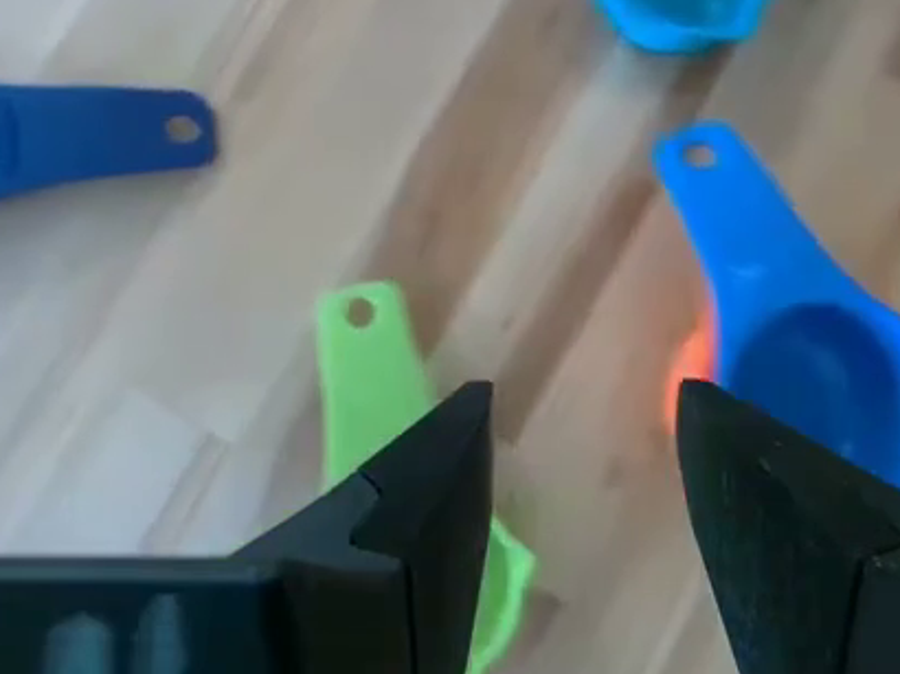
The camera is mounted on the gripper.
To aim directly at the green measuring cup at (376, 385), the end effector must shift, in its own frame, down.
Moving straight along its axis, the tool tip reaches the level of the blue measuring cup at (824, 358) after 12.8 centimeters.
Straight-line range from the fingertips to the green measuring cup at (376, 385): 14.0 centimeters.
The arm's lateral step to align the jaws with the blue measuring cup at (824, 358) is 9.2 centimeters right.
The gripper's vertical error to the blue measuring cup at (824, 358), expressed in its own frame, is 5.1 centimeters down.
